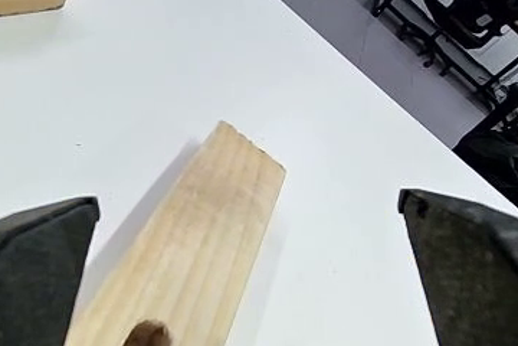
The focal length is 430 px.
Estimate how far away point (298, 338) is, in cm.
17.0
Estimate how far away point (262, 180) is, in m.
0.181
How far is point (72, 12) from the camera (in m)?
0.212
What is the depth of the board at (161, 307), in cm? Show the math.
Physical size ≈ 3.7 cm
Endpoints: (102, 285), (226, 332)
Apparent size = √((226 - 102)² + (332 - 285)²) = 133 px
Depth = focal length × physical size / apparent size = 430 × 3.7 / 133 = 12.0 cm
